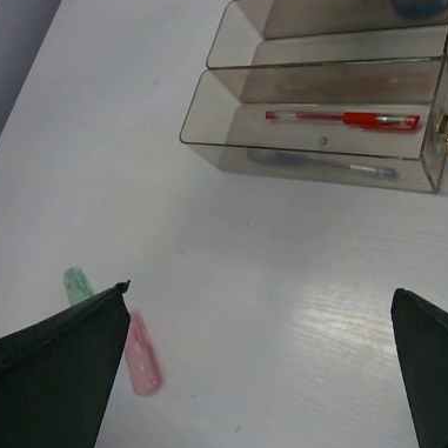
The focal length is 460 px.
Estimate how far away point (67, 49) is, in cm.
68.7
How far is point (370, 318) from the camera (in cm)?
35.1
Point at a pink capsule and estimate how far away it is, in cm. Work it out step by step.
Pixel: (144, 367)
Opposite edges: (130, 315), (150, 394)
Size in the image = √((150 - 130)² + (394 - 315)²) = 81 px
Actual size ≈ 8.1 cm
Depth = focal length × actual size / size in the image = 460 × 8.1 / 81 = 46.0 cm
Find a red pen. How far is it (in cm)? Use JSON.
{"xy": [374, 121], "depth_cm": 39.4}
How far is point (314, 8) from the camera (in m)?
0.436
